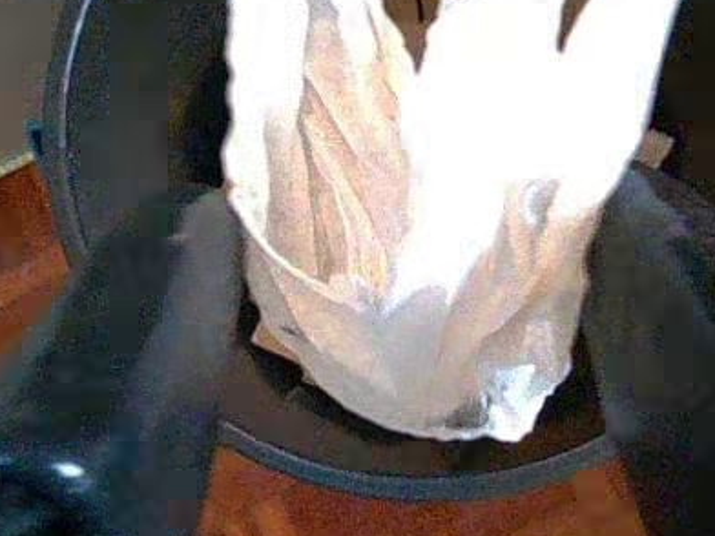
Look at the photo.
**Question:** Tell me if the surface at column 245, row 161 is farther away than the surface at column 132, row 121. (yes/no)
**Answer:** No.

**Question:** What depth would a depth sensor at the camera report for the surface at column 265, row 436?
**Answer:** The surface at column 265, row 436 is at a depth of 0.276 meters.

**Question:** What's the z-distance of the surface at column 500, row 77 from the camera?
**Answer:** From where the picture was taken, the surface at column 500, row 77 is about 0.091 meters away.

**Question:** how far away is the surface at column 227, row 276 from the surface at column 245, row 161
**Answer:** distance from the surface at column 245, row 161 to the surface at column 227, row 276 is roughly 0.022 meters

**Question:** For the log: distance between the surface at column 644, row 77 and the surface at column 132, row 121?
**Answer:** The segment joining the surface at column 644, row 77 and the surface at column 132, row 121 has a length of 0.287 meters.

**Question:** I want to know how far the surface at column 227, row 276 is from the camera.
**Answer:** In this image, the depth of the surface at column 227, row 276 is roughly 0.088 meters.

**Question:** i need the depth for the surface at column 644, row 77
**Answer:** From where the picture was taken, the surface at column 644, row 77 is about 0.082 meters away.

